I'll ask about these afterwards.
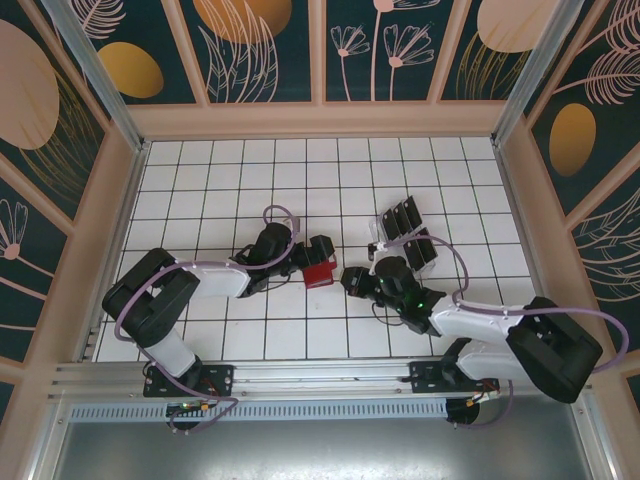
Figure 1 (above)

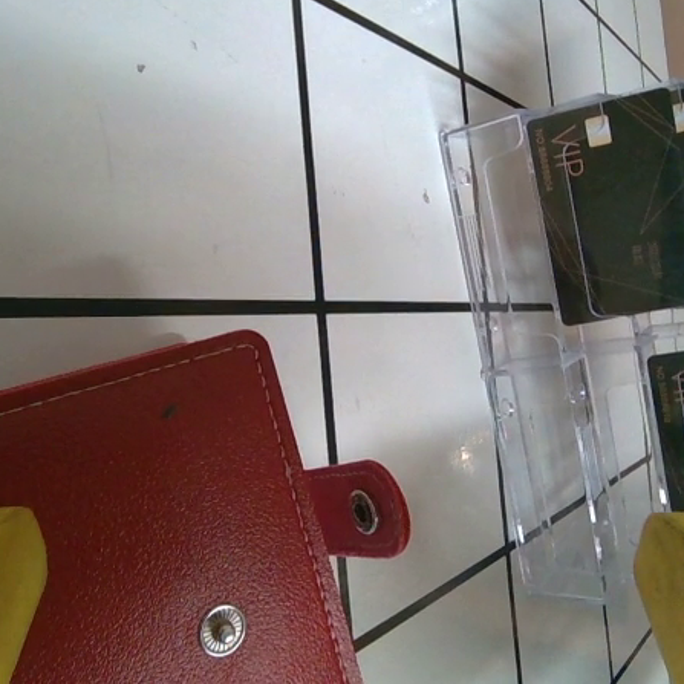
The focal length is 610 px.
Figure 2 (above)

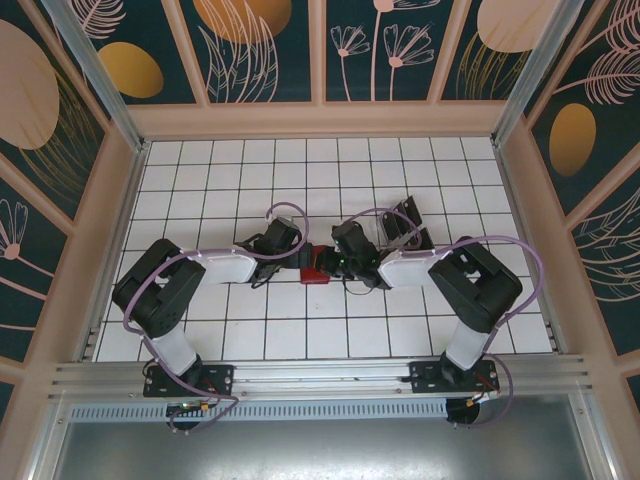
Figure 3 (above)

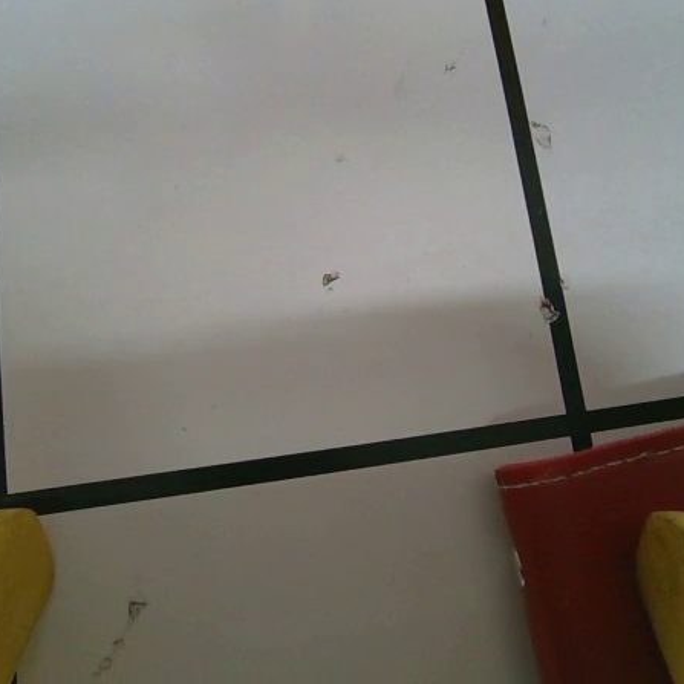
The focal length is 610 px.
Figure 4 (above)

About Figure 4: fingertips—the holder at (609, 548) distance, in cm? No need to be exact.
4cm

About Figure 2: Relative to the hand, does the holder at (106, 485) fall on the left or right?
left

